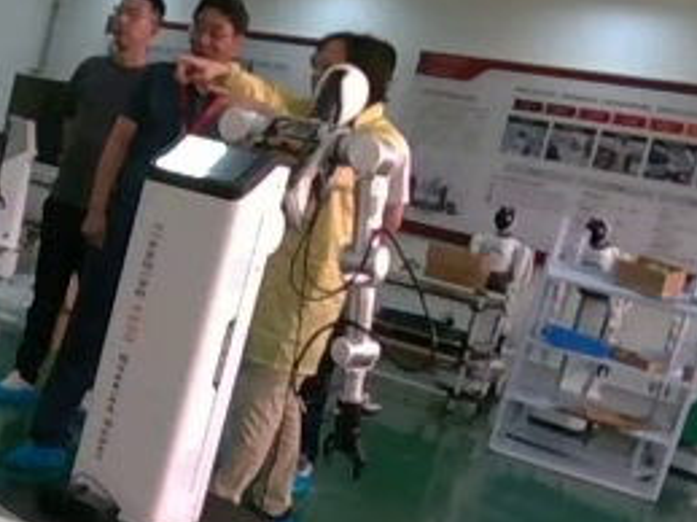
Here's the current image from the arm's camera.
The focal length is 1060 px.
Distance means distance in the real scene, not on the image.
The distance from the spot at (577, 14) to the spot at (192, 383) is 4.48m.
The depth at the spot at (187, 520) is 2.49m.
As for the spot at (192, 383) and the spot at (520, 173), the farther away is the spot at (520, 173).
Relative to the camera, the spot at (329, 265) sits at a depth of 2.64m.
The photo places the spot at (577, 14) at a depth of 6.17m.
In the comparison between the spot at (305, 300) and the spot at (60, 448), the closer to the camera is the spot at (305, 300).
